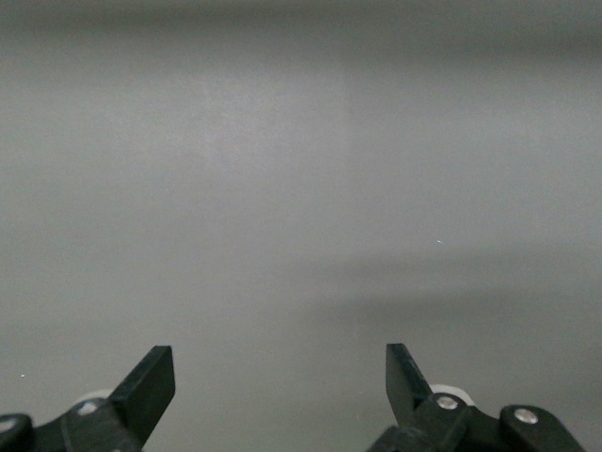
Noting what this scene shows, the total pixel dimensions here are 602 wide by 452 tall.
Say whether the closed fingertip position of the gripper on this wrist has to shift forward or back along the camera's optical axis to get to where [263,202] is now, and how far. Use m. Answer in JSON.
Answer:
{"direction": "forward", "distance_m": 0.404}

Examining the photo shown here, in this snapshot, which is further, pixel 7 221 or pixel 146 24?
pixel 7 221

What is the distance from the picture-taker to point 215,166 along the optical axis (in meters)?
0.56

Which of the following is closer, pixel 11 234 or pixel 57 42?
pixel 57 42

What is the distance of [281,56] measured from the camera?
0.54 m

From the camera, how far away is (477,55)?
0.54m

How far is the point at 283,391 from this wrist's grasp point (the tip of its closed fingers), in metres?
0.49

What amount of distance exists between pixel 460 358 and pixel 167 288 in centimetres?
49.3

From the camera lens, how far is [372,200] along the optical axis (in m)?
0.57

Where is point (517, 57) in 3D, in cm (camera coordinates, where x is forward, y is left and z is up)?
(53.6, -31.8, 25.5)

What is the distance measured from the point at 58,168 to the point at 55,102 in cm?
9.9

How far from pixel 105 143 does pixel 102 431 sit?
55.9cm

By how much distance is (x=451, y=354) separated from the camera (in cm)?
59.9

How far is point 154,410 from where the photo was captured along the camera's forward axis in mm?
133

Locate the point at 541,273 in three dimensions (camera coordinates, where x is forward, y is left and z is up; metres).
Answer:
(0.580, -0.381, -0.070)

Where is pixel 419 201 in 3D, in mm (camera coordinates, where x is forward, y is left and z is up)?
(566, -179, 44)

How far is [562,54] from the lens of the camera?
53.5 cm

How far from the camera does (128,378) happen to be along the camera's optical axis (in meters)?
0.12

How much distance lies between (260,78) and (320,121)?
0.359 ft

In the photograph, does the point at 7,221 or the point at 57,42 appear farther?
the point at 7,221

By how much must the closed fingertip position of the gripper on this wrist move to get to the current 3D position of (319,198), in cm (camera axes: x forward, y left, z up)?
(40.2, -3.4, 11.2)

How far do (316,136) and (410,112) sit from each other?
146 mm

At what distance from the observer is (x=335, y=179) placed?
56.2cm

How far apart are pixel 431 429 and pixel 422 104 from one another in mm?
533

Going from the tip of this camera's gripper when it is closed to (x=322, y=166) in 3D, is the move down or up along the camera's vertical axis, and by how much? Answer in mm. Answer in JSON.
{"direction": "up", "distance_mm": 160}
